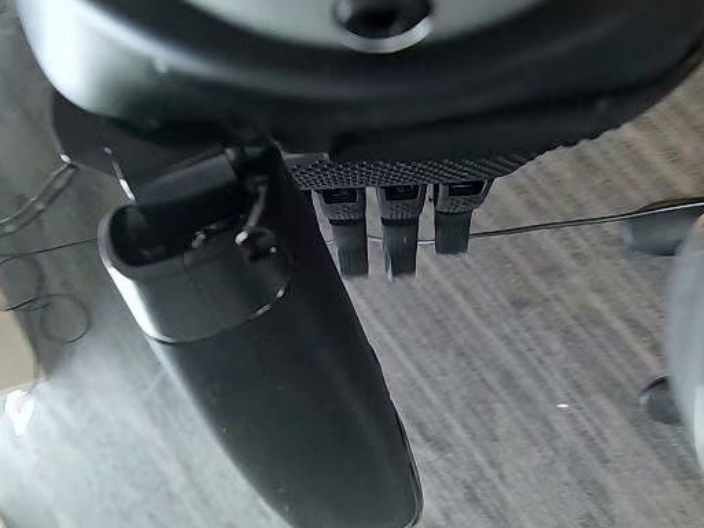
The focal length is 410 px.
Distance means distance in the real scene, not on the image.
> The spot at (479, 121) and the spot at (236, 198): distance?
4.0 centimetres
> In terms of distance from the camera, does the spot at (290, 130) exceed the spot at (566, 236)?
No
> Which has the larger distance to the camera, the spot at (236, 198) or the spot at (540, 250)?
The spot at (540, 250)
